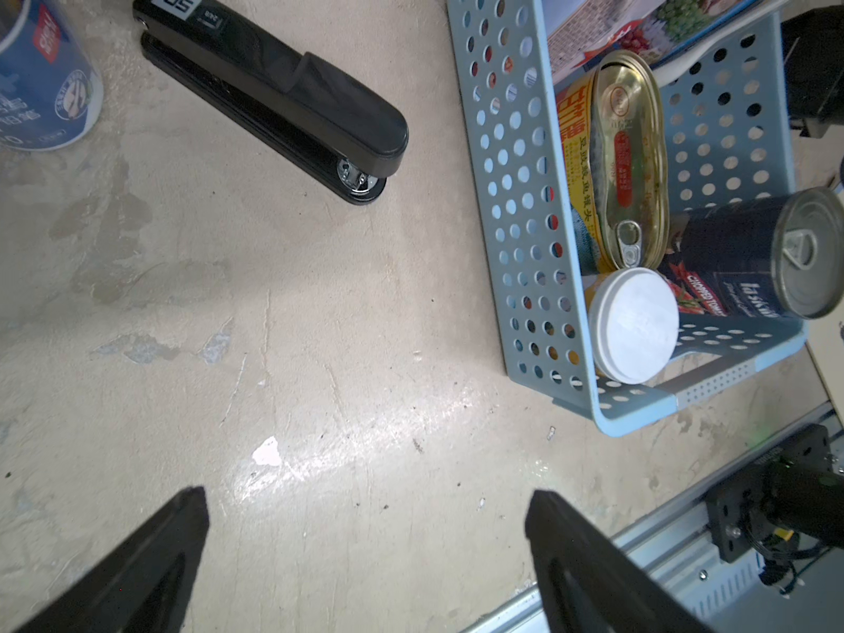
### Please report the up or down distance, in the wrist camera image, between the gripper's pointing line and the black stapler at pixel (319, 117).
3.4 inches up

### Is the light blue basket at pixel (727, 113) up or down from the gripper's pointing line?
up

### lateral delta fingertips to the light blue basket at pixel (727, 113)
10.7 inches right

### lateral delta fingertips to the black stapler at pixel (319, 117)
1.0 inches left

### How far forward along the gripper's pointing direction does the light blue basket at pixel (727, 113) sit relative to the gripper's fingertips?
approx. 9.5 inches

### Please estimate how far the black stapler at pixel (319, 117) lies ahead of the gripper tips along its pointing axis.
approx. 5.2 inches

